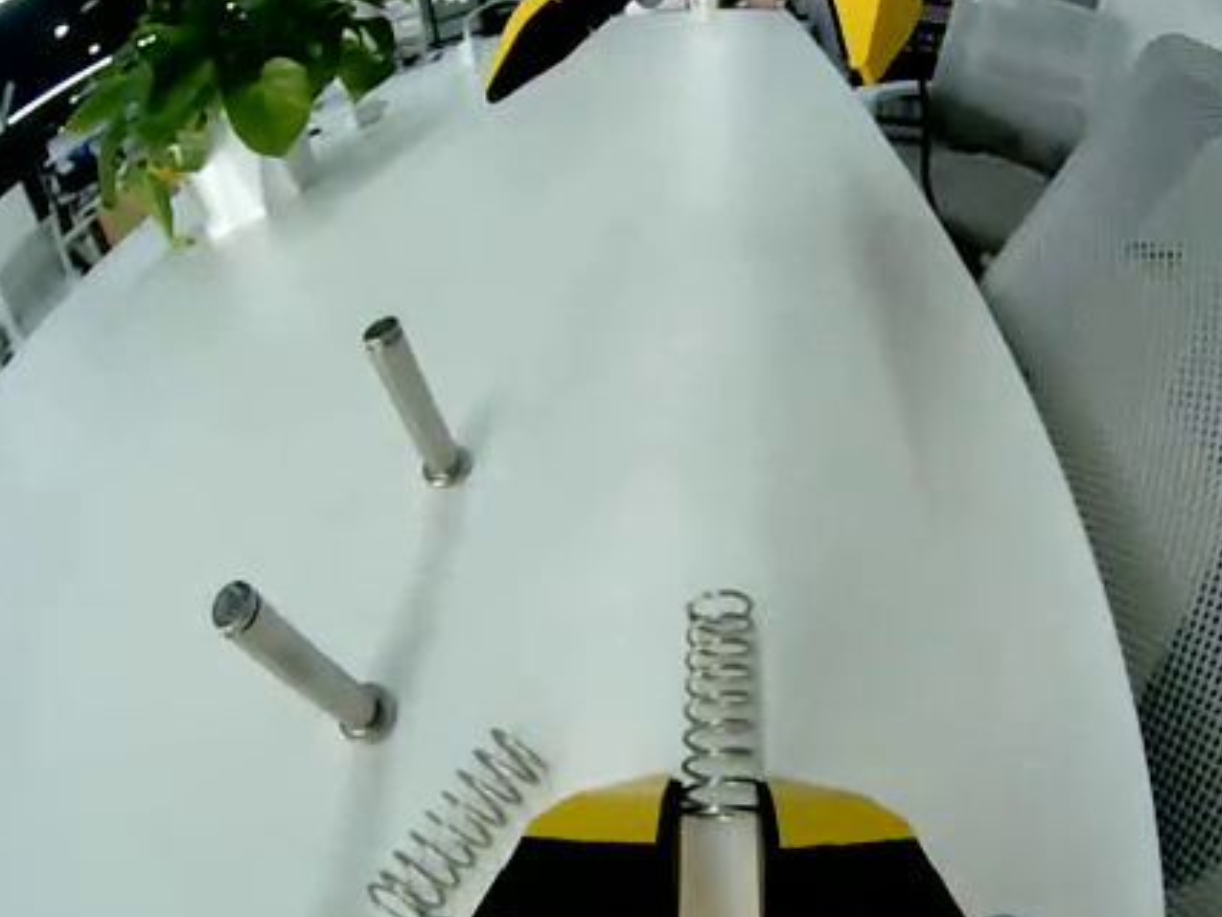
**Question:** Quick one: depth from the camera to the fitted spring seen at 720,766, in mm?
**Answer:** 129 millimetres.

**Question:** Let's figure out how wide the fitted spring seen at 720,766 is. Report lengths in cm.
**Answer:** 1.7 centimetres.

